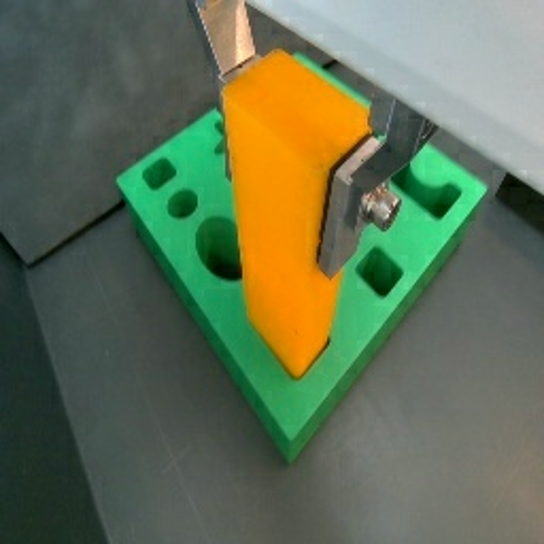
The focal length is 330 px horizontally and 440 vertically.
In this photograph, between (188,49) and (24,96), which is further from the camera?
(188,49)

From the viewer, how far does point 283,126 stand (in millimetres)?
117

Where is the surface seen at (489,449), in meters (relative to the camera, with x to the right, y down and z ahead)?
(0.160, 0.094, 0.235)

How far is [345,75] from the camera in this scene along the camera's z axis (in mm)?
448

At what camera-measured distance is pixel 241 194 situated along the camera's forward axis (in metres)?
0.153

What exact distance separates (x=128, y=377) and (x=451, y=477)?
0.248 metres

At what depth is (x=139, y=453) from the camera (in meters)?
0.244

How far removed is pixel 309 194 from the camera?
0.377ft

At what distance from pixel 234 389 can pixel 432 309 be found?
6.94 inches

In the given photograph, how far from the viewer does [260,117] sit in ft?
0.392

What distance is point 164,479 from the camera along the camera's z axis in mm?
236

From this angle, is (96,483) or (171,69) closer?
(96,483)

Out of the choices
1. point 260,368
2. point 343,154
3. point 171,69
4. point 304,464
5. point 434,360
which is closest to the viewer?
point 343,154

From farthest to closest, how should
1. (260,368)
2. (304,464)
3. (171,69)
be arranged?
(171,69), (304,464), (260,368)

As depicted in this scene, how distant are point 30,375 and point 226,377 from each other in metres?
0.147

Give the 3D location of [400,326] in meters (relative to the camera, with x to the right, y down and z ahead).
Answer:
(0.114, 0.033, 0.281)

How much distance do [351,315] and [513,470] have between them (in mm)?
138

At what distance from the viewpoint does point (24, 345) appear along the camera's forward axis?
10.35 inches

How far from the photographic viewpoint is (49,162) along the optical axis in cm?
32.5

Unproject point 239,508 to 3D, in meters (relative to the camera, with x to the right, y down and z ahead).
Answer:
(-0.018, 0.120, 0.225)

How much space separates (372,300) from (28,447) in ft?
0.782

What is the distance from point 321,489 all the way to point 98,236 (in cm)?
27.8

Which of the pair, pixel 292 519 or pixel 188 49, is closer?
pixel 292 519
